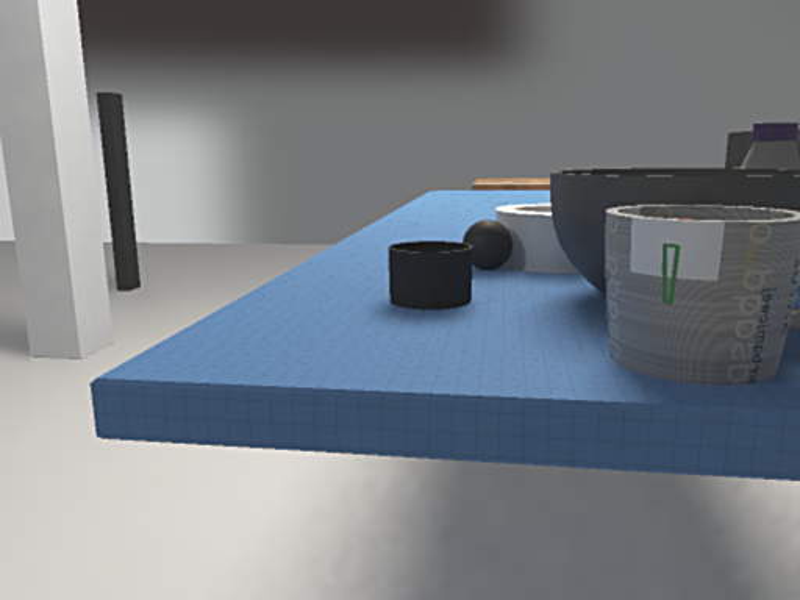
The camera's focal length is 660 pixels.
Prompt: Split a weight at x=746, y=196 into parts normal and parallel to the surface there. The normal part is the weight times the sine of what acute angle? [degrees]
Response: 1°

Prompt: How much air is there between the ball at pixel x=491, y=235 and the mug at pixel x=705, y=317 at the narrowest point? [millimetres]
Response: 195 millimeters

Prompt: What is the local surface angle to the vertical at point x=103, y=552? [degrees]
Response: 90°

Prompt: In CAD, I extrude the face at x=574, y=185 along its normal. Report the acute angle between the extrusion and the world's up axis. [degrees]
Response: 89°

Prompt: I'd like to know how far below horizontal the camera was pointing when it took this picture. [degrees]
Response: 13°

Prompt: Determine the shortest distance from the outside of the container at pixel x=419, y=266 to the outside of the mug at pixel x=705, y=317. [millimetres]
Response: 110 millimeters

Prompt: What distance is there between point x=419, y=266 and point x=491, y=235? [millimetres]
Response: 138 millimeters

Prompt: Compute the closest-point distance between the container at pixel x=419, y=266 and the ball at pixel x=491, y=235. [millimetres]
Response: 77 millimeters

